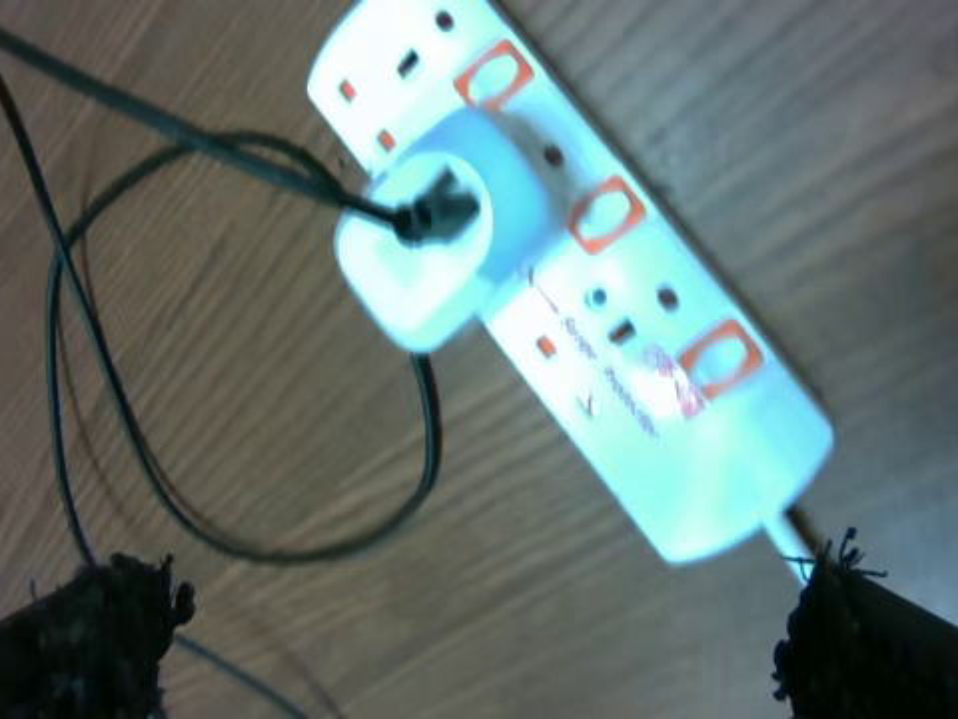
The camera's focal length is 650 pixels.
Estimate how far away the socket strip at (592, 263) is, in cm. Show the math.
Actual size ≈ 6.5 cm
Edge pixels: (495, 338), (662, 210)
Apparent size = √((662 - 495)² + (338 - 210)²) = 210 px
Distance = focal length × actual size / apparent size = 650 × 6.5 / 210 = 20.1 cm
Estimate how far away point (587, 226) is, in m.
0.19
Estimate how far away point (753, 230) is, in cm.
19.9
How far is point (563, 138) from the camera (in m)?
0.19
